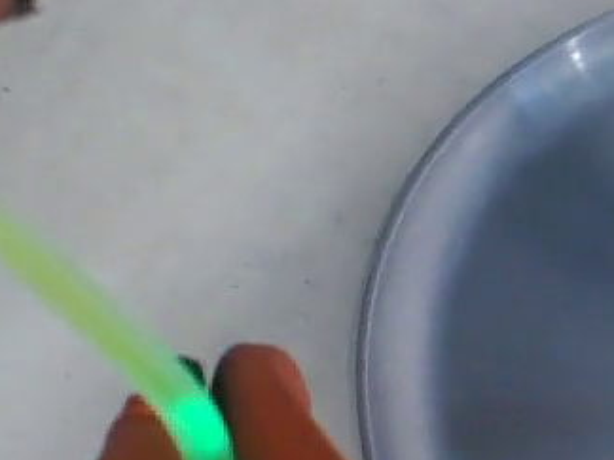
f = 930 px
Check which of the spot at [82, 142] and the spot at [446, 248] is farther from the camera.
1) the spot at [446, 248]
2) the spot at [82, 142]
2

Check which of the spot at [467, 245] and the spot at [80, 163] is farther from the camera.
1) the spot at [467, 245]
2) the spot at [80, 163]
2

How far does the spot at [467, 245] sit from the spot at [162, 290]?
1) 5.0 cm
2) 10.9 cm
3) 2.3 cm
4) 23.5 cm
2

